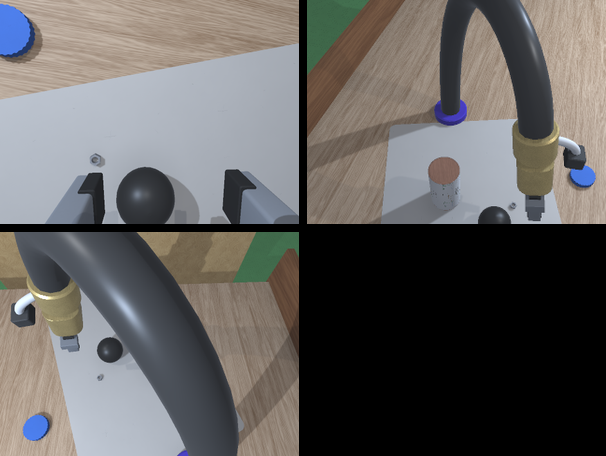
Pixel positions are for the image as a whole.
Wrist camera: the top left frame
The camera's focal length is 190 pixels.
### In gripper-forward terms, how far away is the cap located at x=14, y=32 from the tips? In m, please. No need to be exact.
Roughly 0.14 metres.

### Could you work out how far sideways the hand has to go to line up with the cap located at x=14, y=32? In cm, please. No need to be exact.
16 centimetres left, more or less.

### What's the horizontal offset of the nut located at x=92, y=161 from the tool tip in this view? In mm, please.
Estimate: 78 millimetres left.

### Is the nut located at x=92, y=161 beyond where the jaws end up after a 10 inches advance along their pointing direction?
Nope.

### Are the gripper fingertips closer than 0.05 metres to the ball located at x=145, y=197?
Nope.

